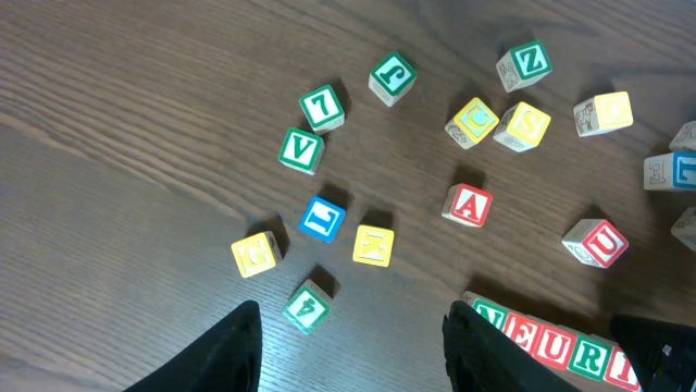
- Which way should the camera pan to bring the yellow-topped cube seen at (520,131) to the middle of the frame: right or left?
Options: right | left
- right
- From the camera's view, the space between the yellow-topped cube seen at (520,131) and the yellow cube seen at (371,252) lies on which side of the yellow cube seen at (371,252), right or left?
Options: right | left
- right
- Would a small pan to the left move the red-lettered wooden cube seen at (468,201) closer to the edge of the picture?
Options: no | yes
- yes
